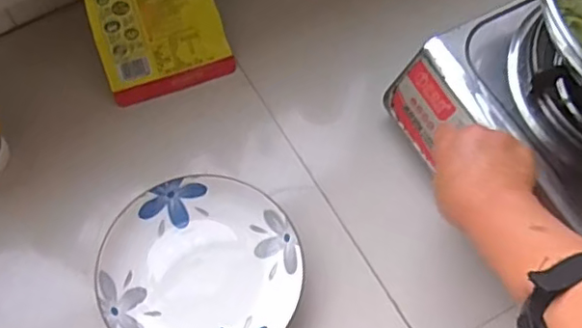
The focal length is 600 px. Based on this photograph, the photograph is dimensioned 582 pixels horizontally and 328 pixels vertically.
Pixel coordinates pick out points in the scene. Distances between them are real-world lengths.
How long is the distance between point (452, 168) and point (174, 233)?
0.944 ft

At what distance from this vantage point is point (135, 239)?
60.2 centimetres

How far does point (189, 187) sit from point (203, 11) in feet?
0.710

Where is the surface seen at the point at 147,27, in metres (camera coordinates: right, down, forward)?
(-0.165, -0.154, 0.690)

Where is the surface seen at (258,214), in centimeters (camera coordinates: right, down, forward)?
(-3.4, 5.4, 61.5)

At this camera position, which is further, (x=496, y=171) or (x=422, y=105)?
(x=422, y=105)

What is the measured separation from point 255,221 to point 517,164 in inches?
10.30

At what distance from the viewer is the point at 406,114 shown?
0.649 metres

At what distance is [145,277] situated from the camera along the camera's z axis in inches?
23.33

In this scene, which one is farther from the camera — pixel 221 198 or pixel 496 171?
pixel 221 198

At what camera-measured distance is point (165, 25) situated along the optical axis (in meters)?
0.692

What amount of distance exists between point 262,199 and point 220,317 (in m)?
0.128

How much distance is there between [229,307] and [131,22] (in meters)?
0.344

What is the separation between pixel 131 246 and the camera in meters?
0.598

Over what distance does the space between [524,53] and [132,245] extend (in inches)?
17.34

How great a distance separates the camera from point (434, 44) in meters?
0.634

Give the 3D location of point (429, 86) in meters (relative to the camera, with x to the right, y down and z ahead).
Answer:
(0.141, -0.078, 0.624)

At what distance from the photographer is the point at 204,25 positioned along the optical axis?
70.3cm

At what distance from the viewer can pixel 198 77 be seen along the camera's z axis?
0.709 m

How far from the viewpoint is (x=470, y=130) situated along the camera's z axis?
513mm
